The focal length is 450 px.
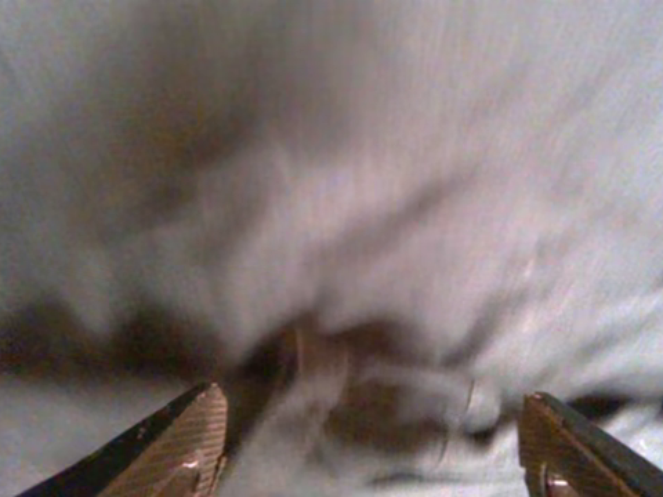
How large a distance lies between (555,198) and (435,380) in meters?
0.075

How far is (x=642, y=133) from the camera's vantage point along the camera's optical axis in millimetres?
135

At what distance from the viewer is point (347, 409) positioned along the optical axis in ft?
0.523

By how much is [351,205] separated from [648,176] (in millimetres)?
100

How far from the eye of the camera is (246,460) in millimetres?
163

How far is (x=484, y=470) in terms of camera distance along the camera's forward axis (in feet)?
0.562

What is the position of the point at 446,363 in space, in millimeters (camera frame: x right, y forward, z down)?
(41, 156, 41)

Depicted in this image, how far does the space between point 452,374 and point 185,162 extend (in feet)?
0.370

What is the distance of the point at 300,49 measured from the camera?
4.92 inches

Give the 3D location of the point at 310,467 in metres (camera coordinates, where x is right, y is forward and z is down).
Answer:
(-0.008, 0.166, 0.080)

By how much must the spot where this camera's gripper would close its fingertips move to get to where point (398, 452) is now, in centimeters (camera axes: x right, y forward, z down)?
(1.7, 7.2, 4.3)

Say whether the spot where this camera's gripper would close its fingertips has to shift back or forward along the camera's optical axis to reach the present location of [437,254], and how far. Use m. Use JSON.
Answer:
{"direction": "forward", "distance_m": 0.049}

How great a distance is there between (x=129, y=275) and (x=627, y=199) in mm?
162

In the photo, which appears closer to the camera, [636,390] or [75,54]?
[75,54]

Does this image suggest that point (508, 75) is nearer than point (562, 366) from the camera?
Yes

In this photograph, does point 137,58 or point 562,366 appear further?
point 562,366

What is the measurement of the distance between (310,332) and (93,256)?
0.069 meters

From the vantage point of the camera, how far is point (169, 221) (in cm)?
13.7

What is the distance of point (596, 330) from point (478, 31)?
112 millimetres

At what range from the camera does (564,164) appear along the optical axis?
0.137m

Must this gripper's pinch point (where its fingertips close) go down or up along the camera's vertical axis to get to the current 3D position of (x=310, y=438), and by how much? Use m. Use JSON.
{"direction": "down", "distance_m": 0.034}

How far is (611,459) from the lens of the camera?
0.197ft

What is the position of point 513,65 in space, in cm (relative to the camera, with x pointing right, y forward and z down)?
(5.4, 12.8, -5.4)

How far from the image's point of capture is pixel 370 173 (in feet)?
0.445

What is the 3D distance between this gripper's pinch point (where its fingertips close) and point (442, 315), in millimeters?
64
